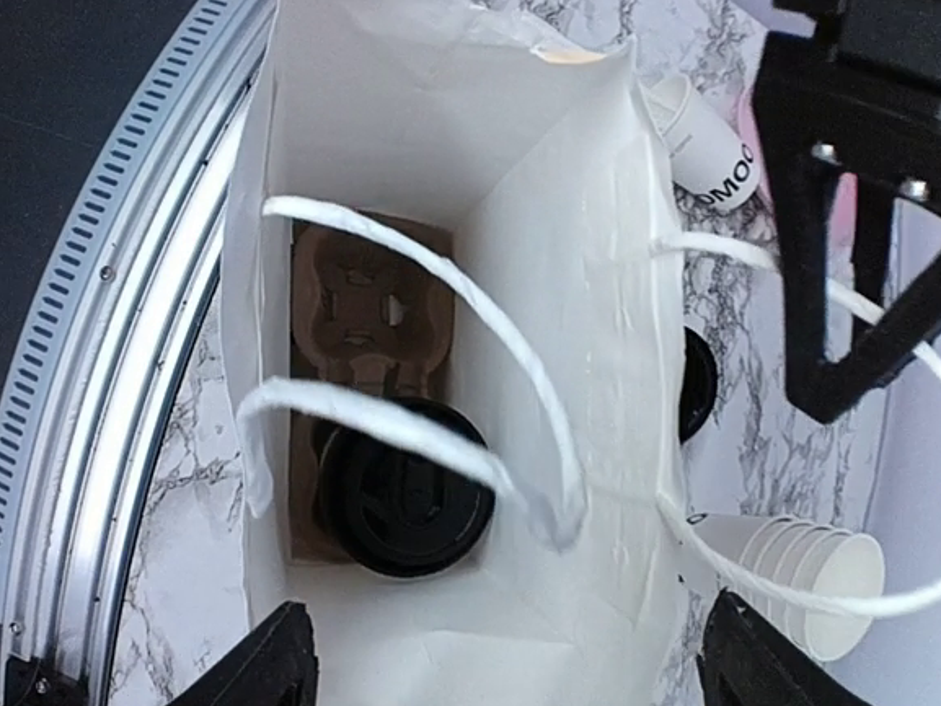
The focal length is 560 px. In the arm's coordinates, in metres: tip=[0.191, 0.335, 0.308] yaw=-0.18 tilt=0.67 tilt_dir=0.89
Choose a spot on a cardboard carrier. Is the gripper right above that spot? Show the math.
Cardboard carrier: pixel (344, 307)
Spot straight below the gripper: (351, 476)
Gap right in the image ≈ -0.007 m
Gap up in the image ≈ 0.114 m
Image right, in the arm's axes = (cos(yaw), sin(yaw)) = (cos(-0.18), sin(-0.18)) = (0.984, -0.179)
Image up, in the arm's axes = (-sin(yaw), cos(yaw)) = (0.179, 0.984)
Move = gap right × image right + gap up × image up = -0.007 × (0.984, -0.179) + 0.114 × (0.179, 0.984) = (0.014, 0.113) m
New position = tip + move = (0.191, 0.335) + (0.014, 0.113) = (0.205, 0.448) m
Distance to move = √(0.014² + 0.113²) = 0.114 m
Lined up (within 0.02 m)? 0.114 ≥ 0.02, so no
